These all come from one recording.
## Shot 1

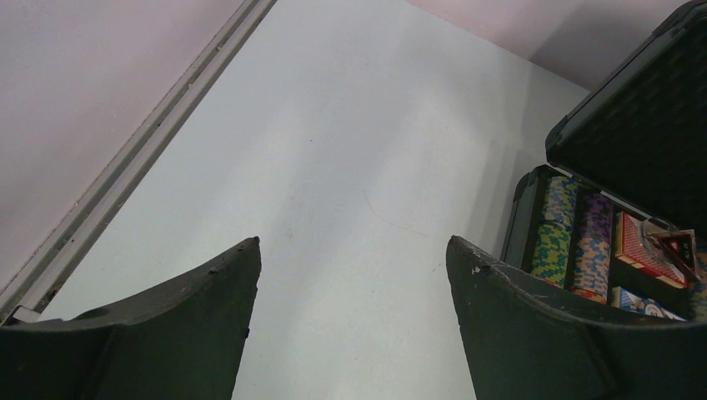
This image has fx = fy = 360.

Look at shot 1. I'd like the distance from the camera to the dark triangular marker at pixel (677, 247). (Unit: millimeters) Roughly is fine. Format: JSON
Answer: {"answer_mm": 426}
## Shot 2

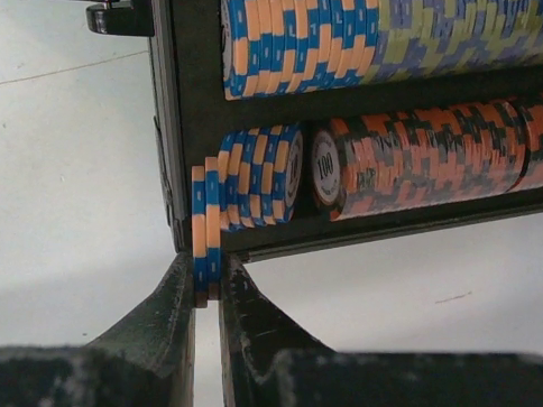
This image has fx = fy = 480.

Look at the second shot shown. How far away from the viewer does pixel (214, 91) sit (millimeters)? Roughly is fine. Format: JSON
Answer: {"answer_mm": 148}
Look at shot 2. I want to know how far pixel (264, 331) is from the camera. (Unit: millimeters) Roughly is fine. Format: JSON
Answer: {"answer_mm": 84}
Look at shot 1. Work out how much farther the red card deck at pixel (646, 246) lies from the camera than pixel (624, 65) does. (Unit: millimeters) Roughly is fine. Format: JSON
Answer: {"answer_mm": 57}
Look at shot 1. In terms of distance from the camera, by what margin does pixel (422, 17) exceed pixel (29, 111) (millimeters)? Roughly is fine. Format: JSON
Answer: {"answer_mm": 301}
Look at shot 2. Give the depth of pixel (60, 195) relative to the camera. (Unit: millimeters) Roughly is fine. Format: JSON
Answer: {"answer_mm": 205}
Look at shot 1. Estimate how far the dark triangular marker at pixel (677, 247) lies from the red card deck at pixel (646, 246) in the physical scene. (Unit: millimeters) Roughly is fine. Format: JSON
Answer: {"answer_mm": 30}
